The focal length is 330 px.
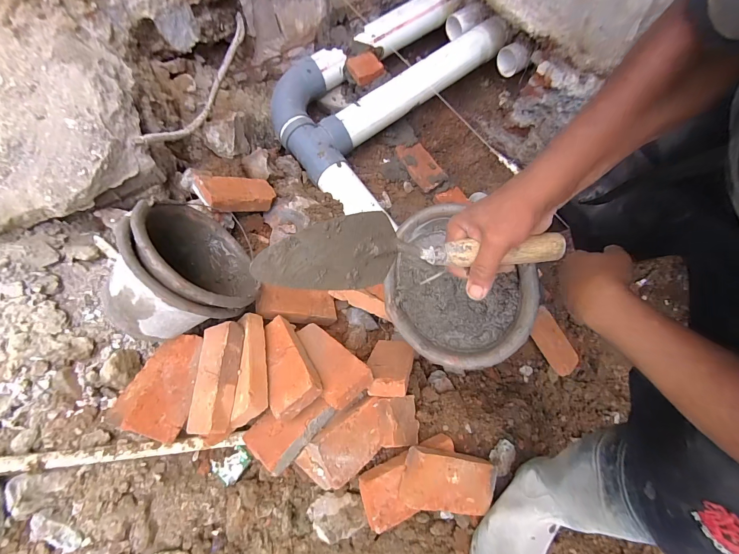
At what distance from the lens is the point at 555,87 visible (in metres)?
1.03

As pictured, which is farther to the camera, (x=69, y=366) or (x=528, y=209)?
(x=69, y=366)

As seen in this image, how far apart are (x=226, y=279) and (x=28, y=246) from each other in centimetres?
36.2

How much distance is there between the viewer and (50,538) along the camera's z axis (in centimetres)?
55.3

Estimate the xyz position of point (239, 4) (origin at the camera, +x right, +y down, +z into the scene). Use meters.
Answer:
(-0.395, -0.831, 1.015)

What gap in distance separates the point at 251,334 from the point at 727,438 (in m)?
0.63

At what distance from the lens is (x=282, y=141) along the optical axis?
1080mm

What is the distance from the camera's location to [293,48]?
47.97 inches

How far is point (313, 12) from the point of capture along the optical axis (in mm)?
1186

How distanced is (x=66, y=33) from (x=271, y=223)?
60.2cm

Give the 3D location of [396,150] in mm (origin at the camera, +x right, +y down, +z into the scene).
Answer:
(95, -441, 1159)

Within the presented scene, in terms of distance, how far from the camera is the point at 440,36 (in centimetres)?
131.1

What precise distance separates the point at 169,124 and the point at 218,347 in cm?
69.5

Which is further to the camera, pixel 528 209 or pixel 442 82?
pixel 442 82

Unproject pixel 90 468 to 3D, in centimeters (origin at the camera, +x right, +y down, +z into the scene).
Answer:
(-50.4, 34.6, 60.2)

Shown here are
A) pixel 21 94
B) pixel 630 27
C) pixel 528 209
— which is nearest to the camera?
pixel 528 209

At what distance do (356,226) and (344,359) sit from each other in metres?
0.39

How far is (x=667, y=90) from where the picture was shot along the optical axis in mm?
276

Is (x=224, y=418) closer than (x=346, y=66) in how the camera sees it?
Yes

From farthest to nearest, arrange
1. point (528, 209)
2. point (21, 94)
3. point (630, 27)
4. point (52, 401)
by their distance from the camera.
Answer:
point (630, 27), point (21, 94), point (52, 401), point (528, 209)

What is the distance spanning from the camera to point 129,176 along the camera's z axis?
28.44 inches

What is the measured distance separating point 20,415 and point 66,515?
0.20 meters

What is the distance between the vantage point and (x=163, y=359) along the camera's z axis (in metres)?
0.63
